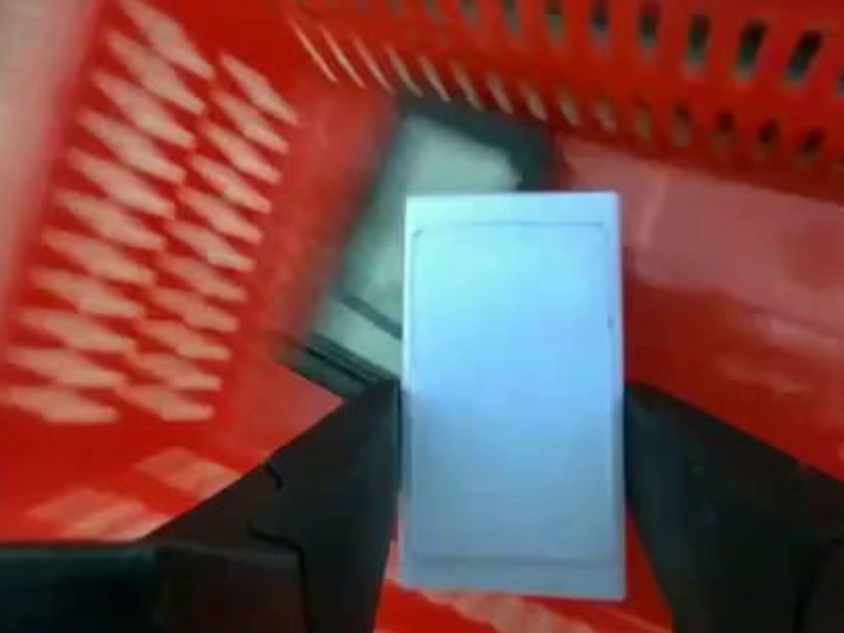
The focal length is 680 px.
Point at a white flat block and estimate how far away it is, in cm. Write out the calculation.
Location: (513, 393)
Edges: (512, 194), (512, 592)
Size in the image = 592 - 194 = 398 px
Real size ~ 6.1 cm
Depth = focal length * real size / size in the image = 680 * 6.1 / 398 = 10.4 cm
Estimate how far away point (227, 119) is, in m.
0.136
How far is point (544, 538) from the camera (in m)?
0.101
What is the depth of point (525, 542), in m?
0.101
